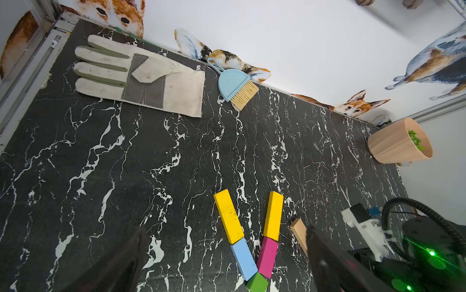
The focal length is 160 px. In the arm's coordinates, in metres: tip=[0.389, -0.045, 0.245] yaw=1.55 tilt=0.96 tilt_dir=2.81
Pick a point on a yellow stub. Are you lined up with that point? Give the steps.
Yellow stub: at (227, 211)
Spot straight below the gripper: (176, 226)
Gap right in the image: about 0.090 m
Gap up in the image: about 0.024 m
Image right, in the arm's axes = (cos(yaw), sin(yaw)) = (cos(1.55), sin(1.55)) = (0.021, 1.000)
Image up, in the arm's axes = (-sin(yaw), cos(yaw)) = (-1.000, 0.021)
Move = gap right * image right + gap up * image up = 0.090 * (0.021, 1.000) + 0.024 * (-1.000, 0.021) = (-0.022, 0.091) m
New position = tip + move = (0.389, -0.045) + (-0.022, 0.091) = (0.367, 0.046) m
Length of the move = sqrt((-0.022)^2 + 0.091^2) = 0.094 m
Lined up (within 0.02 m)? 0.094 >= 0.02, so no
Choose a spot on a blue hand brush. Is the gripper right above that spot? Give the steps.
Blue hand brush: at (237, 88)
Spot straight below the gripper: (176, 226)
Gap right in the image: about 0.117 m
Gap up in the image: about 0.316 m
Image right, in the arm's axes = (cos(yaw), sin(yaw)) = (cos(1.55), sin(1.55)) = (0.021, 1.000)
Image up, in the arm's axes = (-sin(yaw), cos(yaw)) = (-1.000, 0.021)
Move = gap right * image right + gap up * image up = 0.117 * (0.021, 1.000) + 0.316 * (-1.000, 0.021) = (-0.314, 0.124) m
New position = tip + move = (0.389, -0.045) + (-0.314, 0.124) = (0.075, 0.079) m
Length of the move = sqrt((-0.314)^2 + 0.124^2) = 0.338 m
Lined up (within 0.02 m)? 0.338 >= 0.02, so no
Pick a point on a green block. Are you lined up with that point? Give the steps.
Green block: at (258, 283)
Spot straight below the gripper: (176, 226)
Gap right in the image: about 0.150 m
Gap up in the image: about -0.087 m
Image right, in the arm's axes = (cos(yaw), sin(yaw)) = (cos(1.55), sin(1.55)) = (0.021, 1.000)
Image up, in the arm's axes = (-sin(yaw), cos(yaw)) = (-1.000, 0.021)
Move = gap right * image right + gap up * image up = 0.150 * (0.021, 1.000) + (-0.087) * (-1.000, 0.021) = (0.090, 0.148) m
New position = tip + move = (0.389, -0.045) + (0.090, 0.148) = (0.479, 0.103) m
Length of the move = sqrt(0.090^2 + 0.148^2) = 0.173 m
Lined up (within 0.02 m)? 0.173 >= 0.02, so no
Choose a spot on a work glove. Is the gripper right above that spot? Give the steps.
Work glove: at (162, 85)
Spot straight below the gripper: (176, 226)
Gap right in the image: about -0.065 m
Gap up in the image: about 0.266 m
Image right, in the arm's axes = (cos(yaw), sin(yaw)) = (cos(1.55), sin(1.55)) = (0.021, 1.000)
Image up, in the arm's axes = (-sin(yaw), cos(yaw)) = (-1.000, 0.021)
Move = gap right * image right + gap up * image up = -0.065 * (0.021, 1.000) + 0.266 * (-1.000, 0.021) = (-0.267, -0.059) m
New position = tip + move = (0.389, -0.045) + (-0.267, -0.059) = (0.122, -0.104) m
Length of the move = sqrt((-0.267)^2 + (-0.059)^2) = 0.273 m
Lined up (within 0.02 m)? 0.273 >= 0.02, so no
